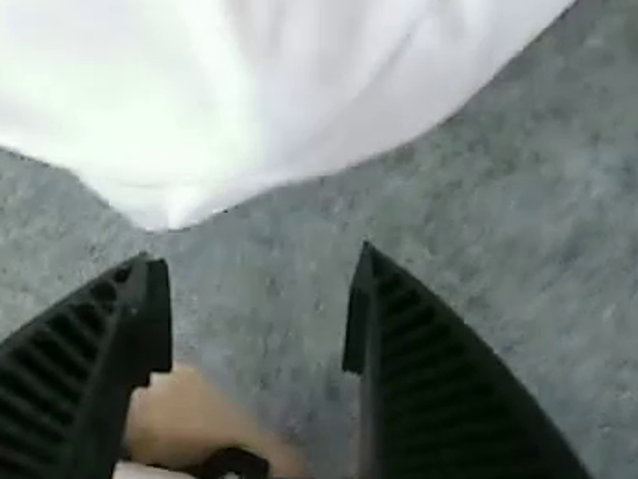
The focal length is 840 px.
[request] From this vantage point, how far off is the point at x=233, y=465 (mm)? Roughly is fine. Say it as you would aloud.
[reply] Two hundred eighty millimetres.
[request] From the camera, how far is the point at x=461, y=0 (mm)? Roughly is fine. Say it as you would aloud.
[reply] One hundred seventy-six millimetres.
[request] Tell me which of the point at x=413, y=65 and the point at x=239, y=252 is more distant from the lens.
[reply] The point at x=239, y=252.
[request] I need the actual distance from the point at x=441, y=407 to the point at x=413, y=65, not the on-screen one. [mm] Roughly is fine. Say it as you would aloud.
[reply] One hundred one millimetres.
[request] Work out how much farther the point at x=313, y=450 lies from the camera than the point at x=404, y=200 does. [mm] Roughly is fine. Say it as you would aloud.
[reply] Sixty-three millimetres.
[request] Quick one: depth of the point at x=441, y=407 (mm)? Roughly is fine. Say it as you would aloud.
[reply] One hundred two millimetres.
